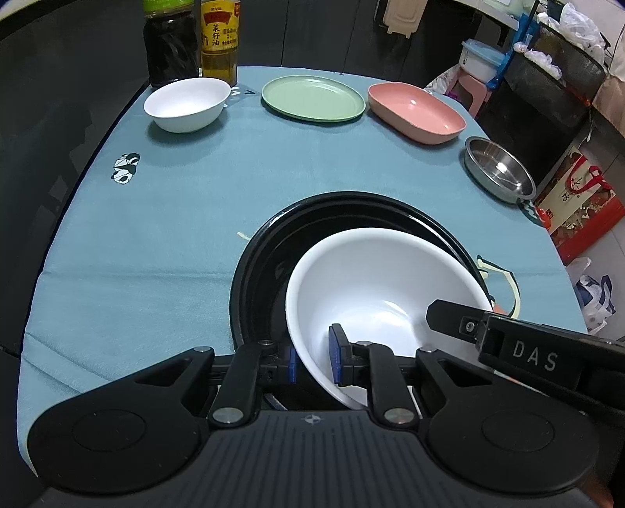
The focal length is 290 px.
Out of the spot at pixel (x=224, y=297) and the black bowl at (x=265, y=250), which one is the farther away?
spot at pixel (x=224, y=297)

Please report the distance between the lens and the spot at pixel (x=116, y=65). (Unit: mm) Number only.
384

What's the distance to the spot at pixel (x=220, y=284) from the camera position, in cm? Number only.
20.6

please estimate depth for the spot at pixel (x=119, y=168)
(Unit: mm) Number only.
255

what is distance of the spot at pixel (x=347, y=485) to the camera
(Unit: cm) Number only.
4.1

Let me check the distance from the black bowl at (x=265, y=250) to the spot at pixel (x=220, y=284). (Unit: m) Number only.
0.057

